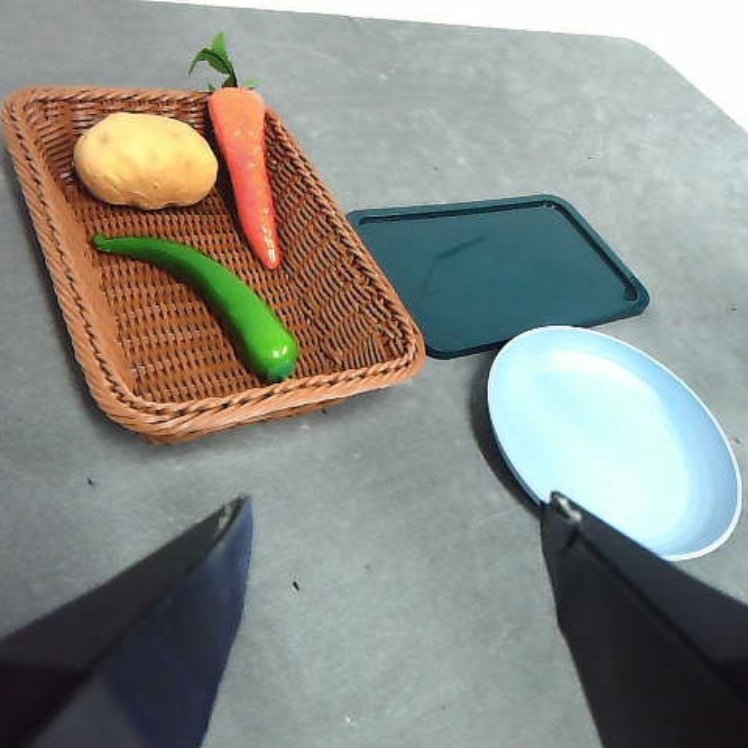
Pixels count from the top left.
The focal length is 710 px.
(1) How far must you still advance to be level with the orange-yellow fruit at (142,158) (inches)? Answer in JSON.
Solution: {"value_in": 14.6}
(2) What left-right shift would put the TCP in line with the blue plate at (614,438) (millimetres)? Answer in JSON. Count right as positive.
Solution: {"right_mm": 162}
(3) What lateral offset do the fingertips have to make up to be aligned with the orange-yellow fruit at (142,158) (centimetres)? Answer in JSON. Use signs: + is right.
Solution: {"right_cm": -16.9}
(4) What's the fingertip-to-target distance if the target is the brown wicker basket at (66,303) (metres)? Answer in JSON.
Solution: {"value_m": 0.299}
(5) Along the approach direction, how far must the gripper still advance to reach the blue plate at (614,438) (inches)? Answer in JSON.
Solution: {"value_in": 14.5}
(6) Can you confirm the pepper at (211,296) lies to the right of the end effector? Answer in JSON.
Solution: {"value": false}
